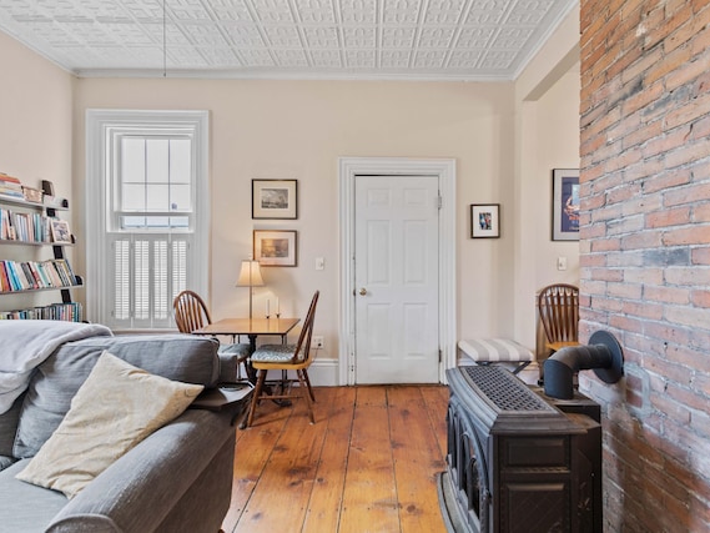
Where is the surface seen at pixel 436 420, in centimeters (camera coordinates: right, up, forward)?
(61, -114, 298)

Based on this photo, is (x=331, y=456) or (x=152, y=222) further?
(x=152, y=222)

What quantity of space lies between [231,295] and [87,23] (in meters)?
2.34

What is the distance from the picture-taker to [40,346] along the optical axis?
5.26ft

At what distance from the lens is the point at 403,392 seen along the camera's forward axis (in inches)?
141

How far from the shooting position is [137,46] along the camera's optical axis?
334cm

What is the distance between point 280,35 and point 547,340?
3.40m

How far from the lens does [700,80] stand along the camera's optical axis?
1.26m

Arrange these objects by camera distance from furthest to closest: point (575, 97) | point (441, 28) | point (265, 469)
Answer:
point (575, 97), point (441, 28), point (265, 469)

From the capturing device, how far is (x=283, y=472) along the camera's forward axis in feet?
7.57

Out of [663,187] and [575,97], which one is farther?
[575,97]

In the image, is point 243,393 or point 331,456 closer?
point 243,393

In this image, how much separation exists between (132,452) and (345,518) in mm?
1116

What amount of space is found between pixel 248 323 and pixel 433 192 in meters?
2.01

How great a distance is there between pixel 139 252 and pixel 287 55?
2216 mm

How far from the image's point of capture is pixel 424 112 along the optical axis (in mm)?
3722

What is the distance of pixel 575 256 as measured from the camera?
371 centimetres

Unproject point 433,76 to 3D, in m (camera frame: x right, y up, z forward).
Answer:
(0.72, 1.74, 3.68)

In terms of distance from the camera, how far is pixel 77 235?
3.78 meters

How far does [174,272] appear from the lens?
12.5 feet

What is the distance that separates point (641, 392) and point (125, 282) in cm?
397

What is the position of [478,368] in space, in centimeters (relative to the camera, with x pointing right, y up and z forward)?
(61, -50, 198)

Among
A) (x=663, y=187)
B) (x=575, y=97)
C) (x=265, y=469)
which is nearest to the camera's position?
(x=663, y=187)
